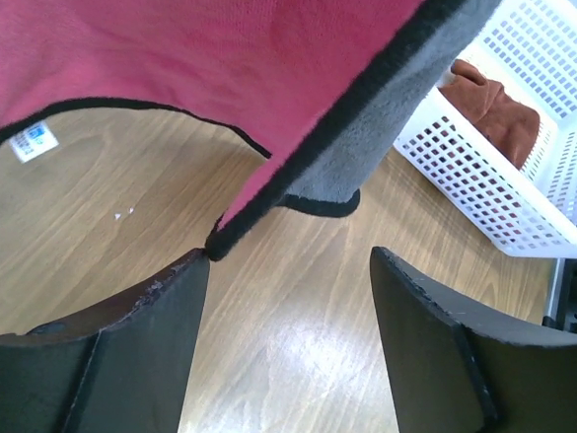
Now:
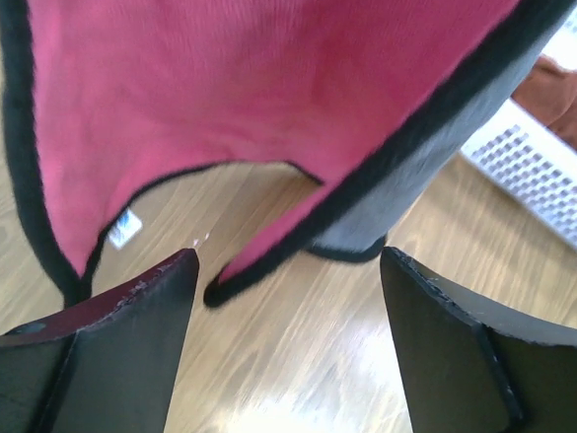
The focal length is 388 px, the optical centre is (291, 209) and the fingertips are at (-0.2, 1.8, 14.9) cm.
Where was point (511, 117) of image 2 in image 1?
[439, 110]
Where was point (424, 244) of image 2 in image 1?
[356, 229]
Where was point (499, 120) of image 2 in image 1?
[429, 112]
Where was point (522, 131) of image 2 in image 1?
[449, 123]
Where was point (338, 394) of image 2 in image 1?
[267, 376]
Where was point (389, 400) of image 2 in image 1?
[317, 382]
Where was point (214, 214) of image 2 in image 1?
[140, 188]
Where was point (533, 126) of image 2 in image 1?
[458, 119]
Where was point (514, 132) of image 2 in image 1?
[442, 124]
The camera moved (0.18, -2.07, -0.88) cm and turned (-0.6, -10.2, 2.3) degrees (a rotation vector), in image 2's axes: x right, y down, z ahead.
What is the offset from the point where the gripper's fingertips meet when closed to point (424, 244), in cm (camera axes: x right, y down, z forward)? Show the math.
Match in image 1: (356, 229)
Lens distortion: small
With the camera's turn undone = (356, 229) rotated by (0.6, 10.2, -2.3) degrees = (431, 222)
Shift in y = 222 - 244 = -22 px
Pixels from centre = 222 - 209 = 13 px
Depth = (focal length · move down - pixels from centre · move ahead) / shift = (388 · (-2.07) - 13 · (-0.88)) / (-22) = (-803.16 - (-11.44)) / (-22) = -791.72 / (-22) = 36.0 cm
Right of the camera = (x - centre x) · depth / focal length = (424 - 291) · 36.0 / 388 = 12.3 cm
Down from the camera = (y - centre y) · depth / focal length = (244 - 209) · 36.0 / 388 = 3.2 cm
Offset = (right, down, depth) - fingertips = (12.3, 3.2, 36.0) - (-0.2, 1.8, 14.9) = (12.5, 1.4, 21.1) cm
If I closed now, would that point be between the fingertips? no
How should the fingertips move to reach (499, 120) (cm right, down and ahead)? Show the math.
Match in image 1: (429, 112)
Lens distortion: small
With the camera's turn undone = (429, 112) rotated by (0.6, 10.2, -2.3) degrees = (509, 92)
Shift in y = 92 - 120 = -28 px
Pixels from centre = 92 - 209 = -117 px
Depth = (focal length · move down - pixels from centre · move ahead) / shift = (388 · (-2.07) - (-117) · (-0.88)) / (-28) = (-803.16 - 102.96) / (-28) = -906.12 / (-28) = 32.4 cm
Right of the camera ≈ 17.6 cm
Down from the camera ≈ -7.4 cm
Offset = (right, down, depth) - fingertips = (17.6, -7.4, 32.4) - (-0.2, 1.8, 14.9) = (17.8, -9.2, 17.5) cm
If I closed now, would that point be between the fingertips? no
